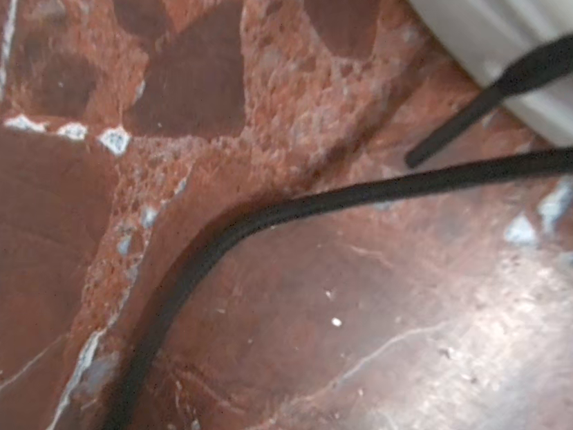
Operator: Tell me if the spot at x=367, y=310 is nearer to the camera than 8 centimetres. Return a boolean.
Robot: false
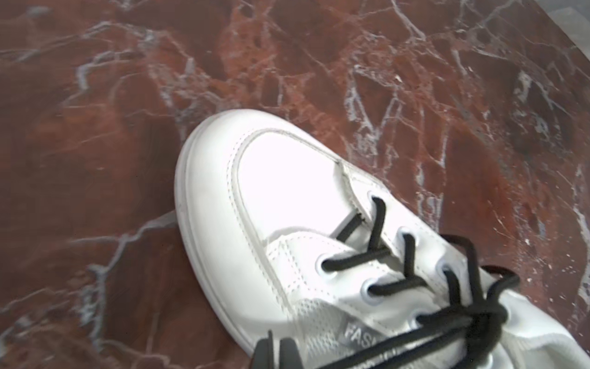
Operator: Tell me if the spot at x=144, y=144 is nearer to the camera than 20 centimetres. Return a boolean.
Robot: true
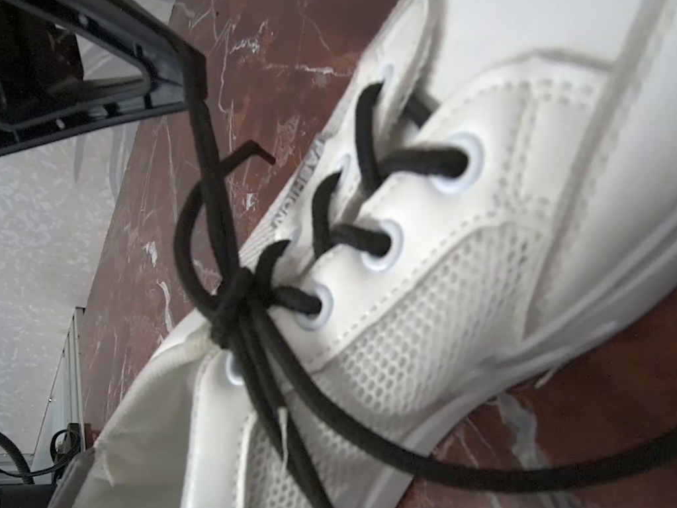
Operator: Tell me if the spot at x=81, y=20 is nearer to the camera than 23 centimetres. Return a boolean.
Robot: true
